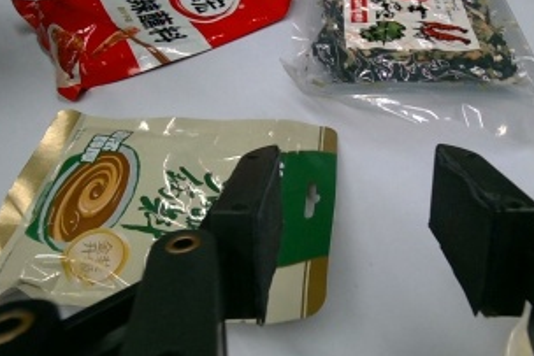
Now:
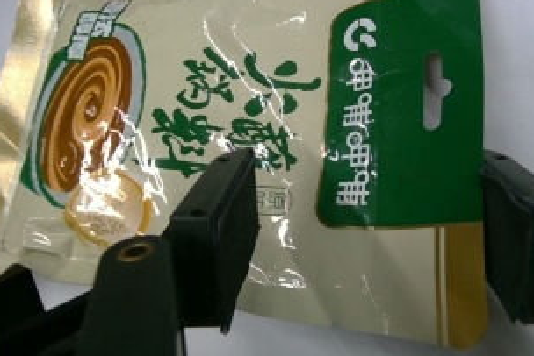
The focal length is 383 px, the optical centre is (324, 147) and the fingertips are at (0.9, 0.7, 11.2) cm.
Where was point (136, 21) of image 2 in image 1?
[136, 145]
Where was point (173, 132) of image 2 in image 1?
[152, 211]
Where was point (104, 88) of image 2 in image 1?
[107, 180]
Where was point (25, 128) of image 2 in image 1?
[34, 201]
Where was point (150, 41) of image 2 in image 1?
[144, 157]
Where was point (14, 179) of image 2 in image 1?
[19, 233]
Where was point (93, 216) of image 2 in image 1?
[84, 259]
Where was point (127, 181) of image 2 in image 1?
[114, 237]
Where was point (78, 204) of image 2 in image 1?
[74, 250]
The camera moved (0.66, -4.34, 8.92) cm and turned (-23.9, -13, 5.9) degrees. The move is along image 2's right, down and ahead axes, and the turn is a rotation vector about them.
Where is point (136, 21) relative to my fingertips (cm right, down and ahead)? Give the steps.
In image 1: (136, 145)
Lens distortion: small
Without the rotation = (136, 145) rotated by (23.9, 13, -5.9) degrees = (217, -2)
Shift in x = 217 − 136 = 81 px
Pixels from centre = 217 − 324 = -107 px
Depth = (focal length × move right − pixels from centre × move ahead) / shift = (383 × 0.66 − (-107) × 8.92) / 81 = (252.78 − (-954.44)) / 81 = 1207.22 / 81 = 14.9 cm
Right of the camera = (x − centre x) × depth / focal length = (136 − 324) × 14.9 / 383 = -7.3 cm
Down from the camera = (y − centre y) × depth / focal length = (21 − 147) × 14.9 / 383 = -4.9 cm
From the fingertips = (right, down, depth) − fingertips = (-7.3, -4.9, 14.9) − (0.9, 0.7, 11.2) = (-8.2, -5.6, 3.7) cm
Would closing now pinch that exact spot? no
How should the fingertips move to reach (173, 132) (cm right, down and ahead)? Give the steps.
In image 1: (152, 211)
Lens distortion: small
Without the rotation = (152, 211) rotated by (23.9, 13, -5.9) degrees = (247, 62)
Shift in x = 247 − 173 = 74 px
Pixels from centre = 247 − 324 = -77 px
Depth = (focal length × move right − pixels from centre × move ahead) / shift = (383 × 0.66 − (-77) × 8.92) / 74 = (252.78 − (-686.84)) / 74 = 939.62 / 74 = 12.7 cm
Right of the camera = (x − centre x) × depth / focal length = (173 − 324) × 12.7 / 383 = -5.0 cm
Down from the camera = (y − centre y) × depth / focal length = (132 − 147) × 12.7 / 383 = -0.5 cm
From the fingertips = (right, down, depth) − fingertips = (-5.0, -0.5, 12.7) − (0.9, 0.7, 11.2) = (-5.9, -1.2, 1.5) cm
Would closing now pinch that exact spot? no
